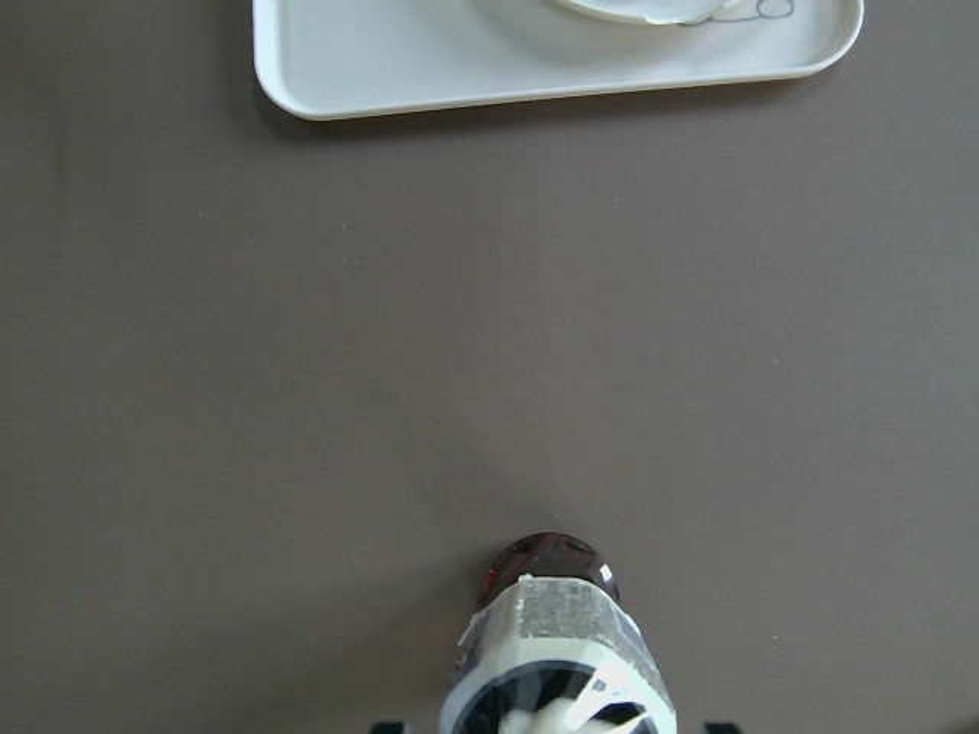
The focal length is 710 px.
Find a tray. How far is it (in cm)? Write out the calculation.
Position in the image: (334, 60)
Endpoints: (256, 59), (837, 59)
Span in pixels = 837 - 256 = 581 px
Physical span ≈ 29.4 cm
Depth = focal length × physical span / span in pixels = 710 × 29.4 / 581 = 35.9 cm
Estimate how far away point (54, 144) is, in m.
0.382
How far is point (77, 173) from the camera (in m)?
0.379
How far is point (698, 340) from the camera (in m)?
0.351
